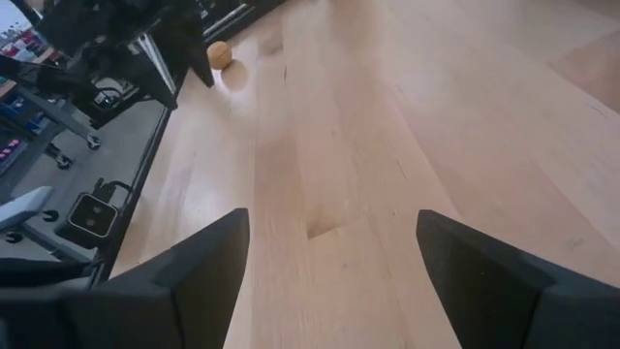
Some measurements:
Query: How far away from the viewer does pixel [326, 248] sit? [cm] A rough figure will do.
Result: 21 cm
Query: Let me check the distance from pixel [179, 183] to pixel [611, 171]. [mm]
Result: 374 mm
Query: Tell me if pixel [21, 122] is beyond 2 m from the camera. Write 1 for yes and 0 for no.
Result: 1
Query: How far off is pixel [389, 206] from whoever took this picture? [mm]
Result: 201 mm
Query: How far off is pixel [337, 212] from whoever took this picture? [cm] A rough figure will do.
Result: 22 cm
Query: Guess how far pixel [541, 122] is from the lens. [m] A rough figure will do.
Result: 0.18 m
